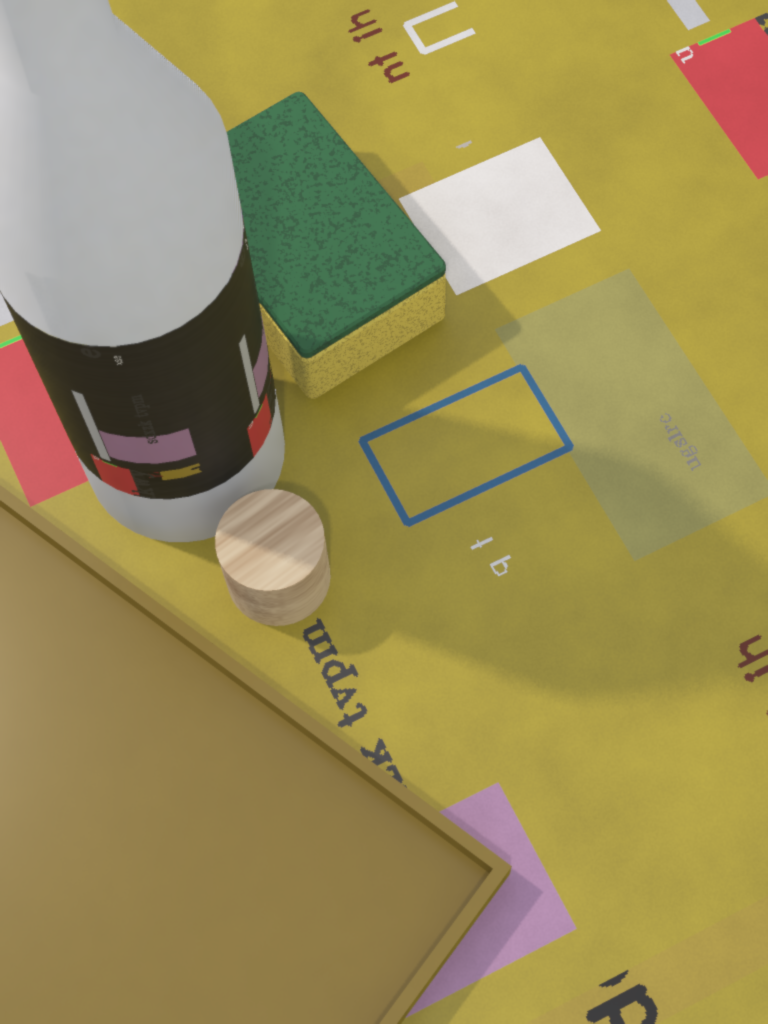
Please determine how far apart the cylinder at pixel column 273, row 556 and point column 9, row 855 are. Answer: Around 13.7 centimeters.
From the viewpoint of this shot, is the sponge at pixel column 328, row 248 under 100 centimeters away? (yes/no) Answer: Yes.
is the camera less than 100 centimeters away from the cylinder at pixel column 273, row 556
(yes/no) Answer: Yes.
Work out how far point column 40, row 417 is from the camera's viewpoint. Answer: Around 63.3 centimeters.
